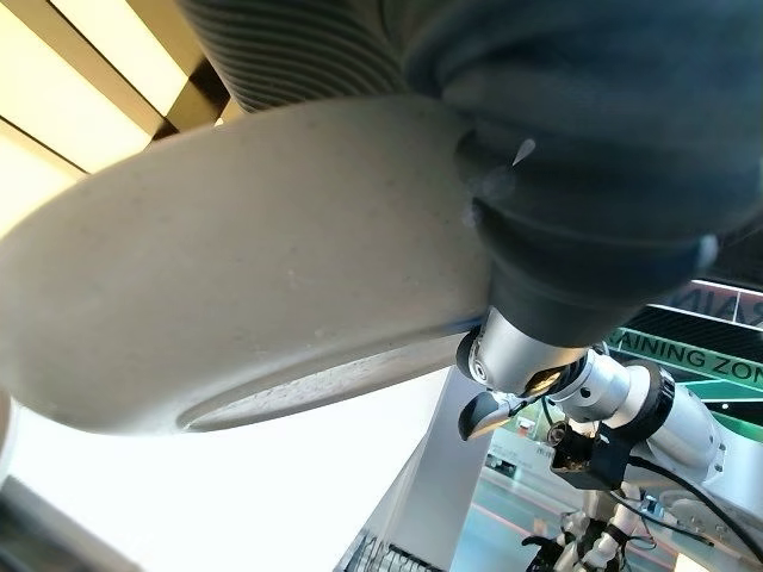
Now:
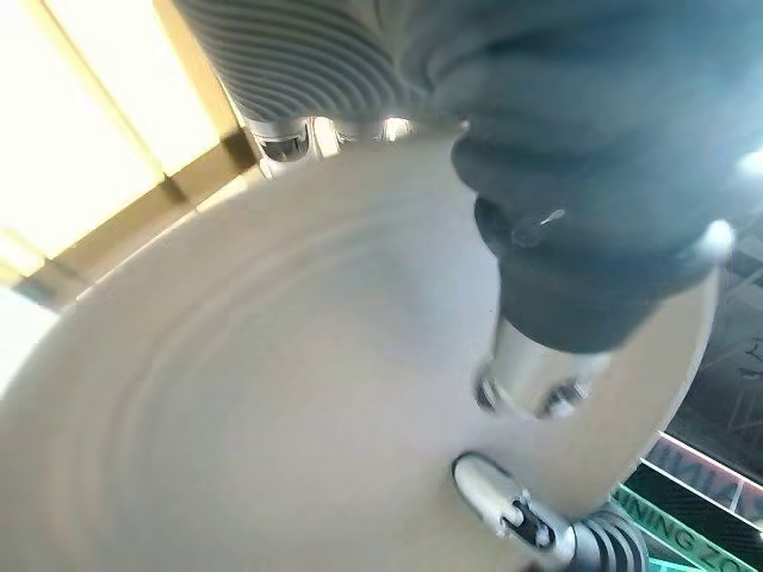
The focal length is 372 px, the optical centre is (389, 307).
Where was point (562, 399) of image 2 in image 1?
on the gripper
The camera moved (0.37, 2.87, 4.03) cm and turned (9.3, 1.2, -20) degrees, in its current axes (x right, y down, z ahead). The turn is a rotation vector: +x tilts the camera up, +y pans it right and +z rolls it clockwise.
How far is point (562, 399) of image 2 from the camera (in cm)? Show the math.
Match in image 1: it moves with the camera, so can't triangulate
Depth by eye ≈ 10.7 cm
